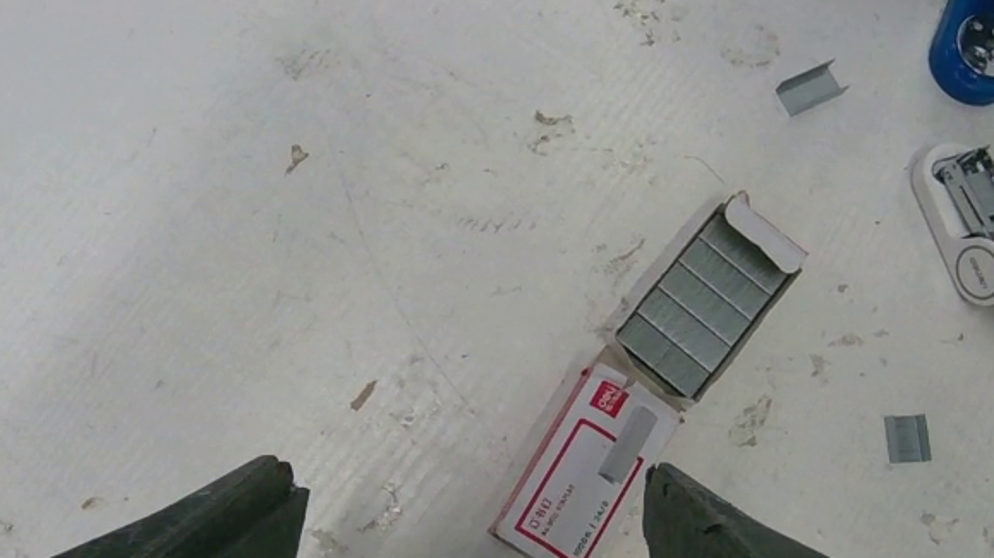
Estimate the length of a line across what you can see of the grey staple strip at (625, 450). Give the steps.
Actual size ≈ 2.8 cm
Edge pixels: (607, 481), (650, 410)
Size in pixels = √((650 - 607)² + (481 - 410)²) = 83 px
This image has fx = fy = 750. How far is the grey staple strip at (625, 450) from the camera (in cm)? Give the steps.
Distance from the camera = focal length · actual size / size in pixels = 750 · 2.8 / 83 = 25.3 cm
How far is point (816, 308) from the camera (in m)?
0.281
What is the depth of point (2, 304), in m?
0.255
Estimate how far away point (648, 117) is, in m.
0.289
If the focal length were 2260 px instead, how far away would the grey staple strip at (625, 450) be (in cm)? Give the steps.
Distance from the camera = focal length · actual size / size in pixels = 2260 · 2.8 / 83 = 76.2 cm
